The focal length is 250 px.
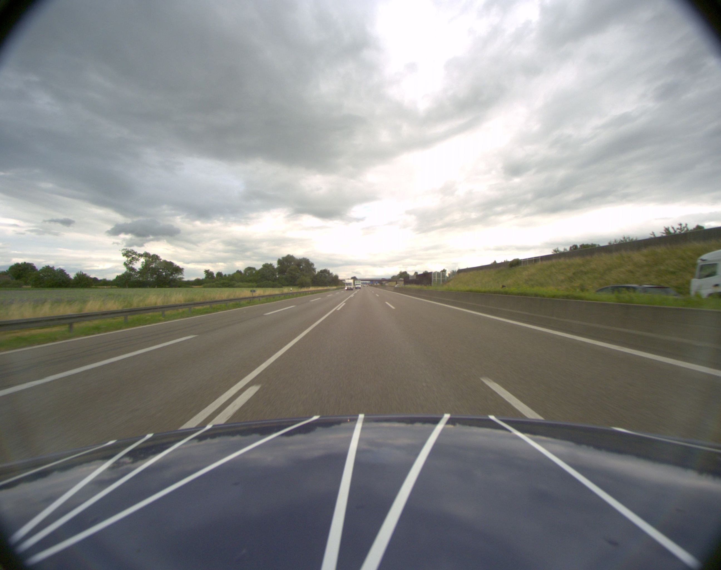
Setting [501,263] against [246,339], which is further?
[501,263]

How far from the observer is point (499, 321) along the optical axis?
34.2ft

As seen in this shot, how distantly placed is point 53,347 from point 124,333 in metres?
2.08

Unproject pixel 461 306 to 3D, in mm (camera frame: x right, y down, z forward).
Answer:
(6299, 1206, 15977)

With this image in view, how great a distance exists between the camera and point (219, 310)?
17.4 meters

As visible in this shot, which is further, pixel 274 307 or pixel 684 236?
pixel 684 236

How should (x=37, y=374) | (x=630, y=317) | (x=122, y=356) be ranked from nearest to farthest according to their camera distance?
(x=37, y=374)
(x=630, y=317)
(x=122, y=356)

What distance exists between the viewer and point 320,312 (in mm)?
15660

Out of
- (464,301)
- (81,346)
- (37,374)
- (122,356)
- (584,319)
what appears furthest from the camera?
(464,301)

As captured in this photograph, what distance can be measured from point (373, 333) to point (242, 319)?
25.5 feet

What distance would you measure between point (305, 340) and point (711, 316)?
29.1 ft

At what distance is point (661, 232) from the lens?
37435mm

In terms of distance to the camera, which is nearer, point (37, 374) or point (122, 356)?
point (37, 374)

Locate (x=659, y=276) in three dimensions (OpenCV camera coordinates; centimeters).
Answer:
(3237, -120, 2757)

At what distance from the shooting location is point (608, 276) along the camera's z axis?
33.3 m

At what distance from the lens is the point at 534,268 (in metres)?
53.2

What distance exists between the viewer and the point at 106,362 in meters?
5.98

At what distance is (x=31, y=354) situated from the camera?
266 inches

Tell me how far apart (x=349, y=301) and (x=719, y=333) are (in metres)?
21.4

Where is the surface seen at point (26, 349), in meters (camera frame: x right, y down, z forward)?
(-9.47, 1.73, 7.14)

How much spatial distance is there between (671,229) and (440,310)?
4651 cm

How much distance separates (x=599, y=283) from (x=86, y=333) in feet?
158

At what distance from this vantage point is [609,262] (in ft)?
118
